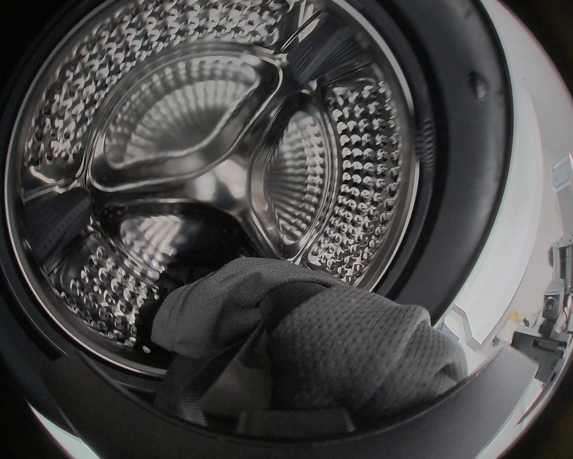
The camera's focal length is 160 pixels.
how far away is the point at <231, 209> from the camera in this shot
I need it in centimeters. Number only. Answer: 26.2
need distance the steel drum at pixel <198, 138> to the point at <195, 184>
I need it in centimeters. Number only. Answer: 7.2
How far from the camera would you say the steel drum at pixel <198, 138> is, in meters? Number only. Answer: 0.196
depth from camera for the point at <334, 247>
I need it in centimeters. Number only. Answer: 34.1
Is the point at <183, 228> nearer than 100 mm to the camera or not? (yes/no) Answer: no
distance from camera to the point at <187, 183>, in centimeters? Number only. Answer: 21.4
